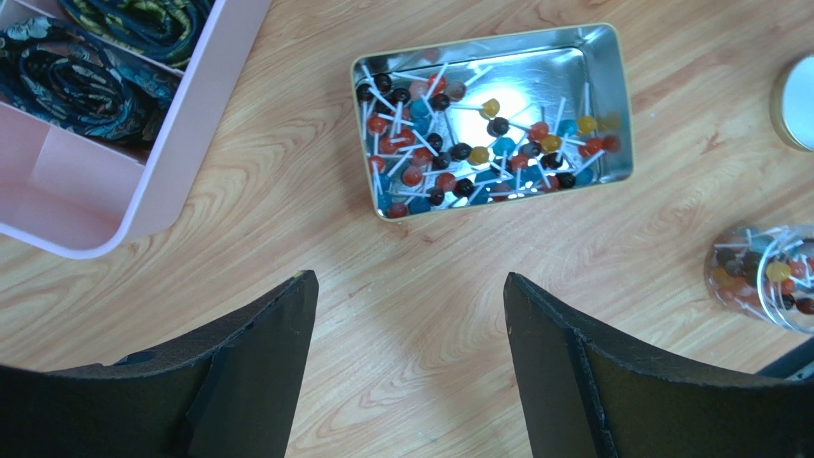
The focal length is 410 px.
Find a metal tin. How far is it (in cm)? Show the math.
Position in the image: (792, 90)
Endpoints: (791, 63), (791, 146)
Size in the image = 146 − 63 = 83 px
Real size ≈ 7.0 cm
Distance from the camera = focal length × real size / size in the image = 410 × 7.0 / 83 = 34.6 cm
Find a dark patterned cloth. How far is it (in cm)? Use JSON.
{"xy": [74, 81], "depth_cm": 26.2}
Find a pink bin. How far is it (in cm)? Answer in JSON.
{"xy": [89, 199], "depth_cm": 30.6}
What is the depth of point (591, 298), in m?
0.352
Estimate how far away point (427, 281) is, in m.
0.339
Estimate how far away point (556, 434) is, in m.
0.096
